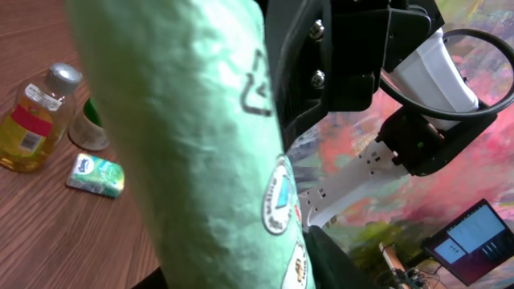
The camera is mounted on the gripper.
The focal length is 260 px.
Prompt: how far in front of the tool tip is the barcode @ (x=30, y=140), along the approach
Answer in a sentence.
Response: The fingertips would come level with the barcode @ (x=30, y=140) after a forward move of 0.220 metres.

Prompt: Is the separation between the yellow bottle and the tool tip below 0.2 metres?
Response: nope

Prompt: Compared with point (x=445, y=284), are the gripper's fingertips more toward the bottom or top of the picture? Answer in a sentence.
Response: The gripper's fingertips are closer to the top edge than point (x=445, y=284).

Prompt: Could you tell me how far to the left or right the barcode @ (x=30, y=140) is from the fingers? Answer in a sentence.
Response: The lateral move that lines the hand up with the barcode @ (x=30, y=140) is 0.283 metres left.

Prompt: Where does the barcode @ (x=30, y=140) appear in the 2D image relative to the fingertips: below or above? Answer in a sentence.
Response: In the 2D image, the barcode @ (x=30, y=140) is above the fingertips.

